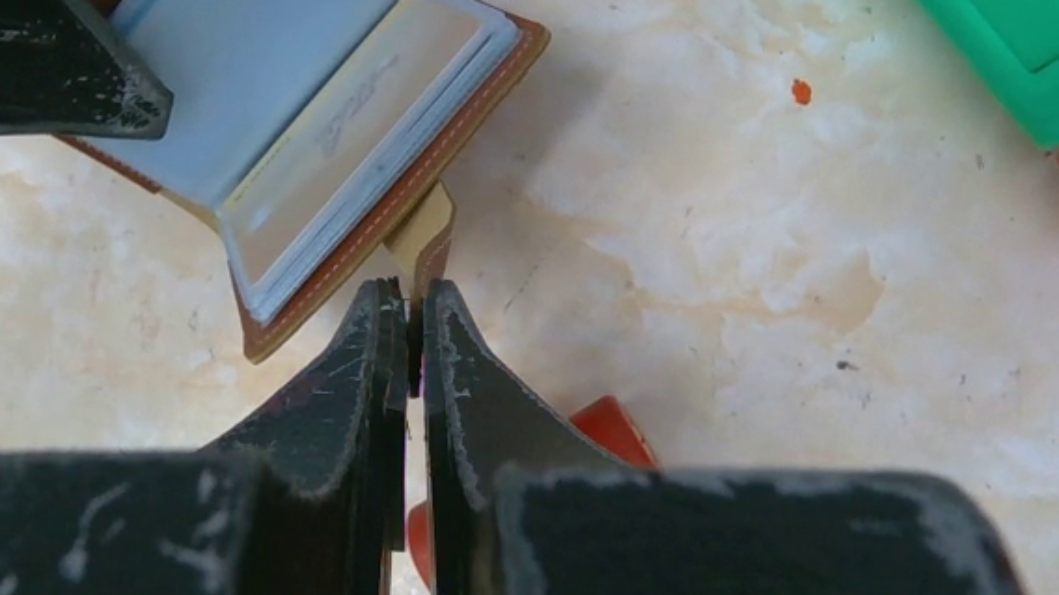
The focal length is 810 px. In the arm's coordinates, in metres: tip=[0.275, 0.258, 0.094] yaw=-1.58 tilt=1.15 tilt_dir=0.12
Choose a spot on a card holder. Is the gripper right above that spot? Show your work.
Card holder: pixel (405, 222)
Going straight down, the gripper lands at: (497, 333)
Gap right in the image ≈ -0.012 m
Gap up in the image ≈ 0.022 m
Image right, in the arm's axes = (cos(yaw), sin(yaw)) = (cos(-1.58), sin(-1.58)) = (-0.009, -1.000)
Image up, in the arm's axes = (-sin(yaw), cos(yaw)) = (1.000, -0.009)
Move = gap right × image right + gap up × image up = -0.012 × (-0.009, -1.000) + 0.022 × (1.000, -0.009) = (0.022, 0.012) m
Goal = tip + move = (0.275, 0.258) + (0.022, 0.012) = (0.297, 0.270) m
Distance to move = √(0.022² + 0.012²) = 0.025 m
Lined up (within 0.02 m)? 0.025 ≥ 0.02, so no
